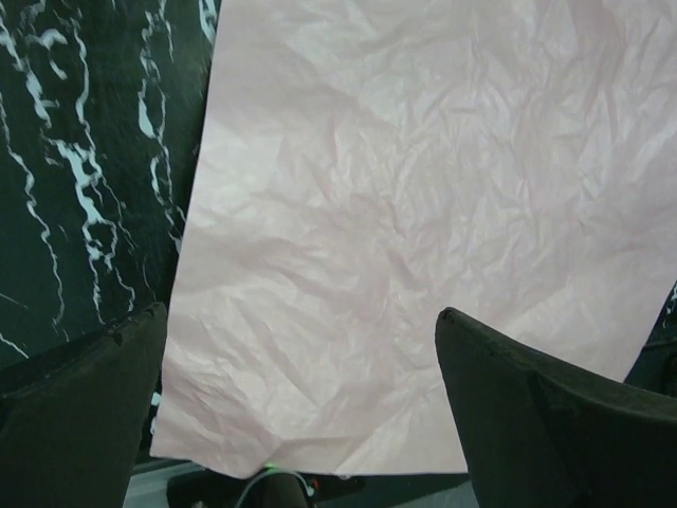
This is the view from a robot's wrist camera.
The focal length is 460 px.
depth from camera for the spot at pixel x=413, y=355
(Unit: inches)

18.3

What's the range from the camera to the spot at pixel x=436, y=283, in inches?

17.6

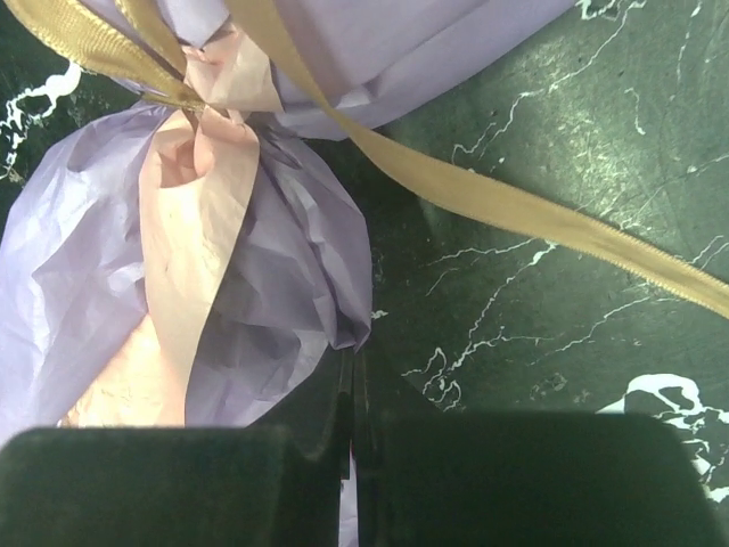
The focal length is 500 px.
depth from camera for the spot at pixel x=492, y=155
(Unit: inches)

5.8

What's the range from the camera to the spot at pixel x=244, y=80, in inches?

3.7

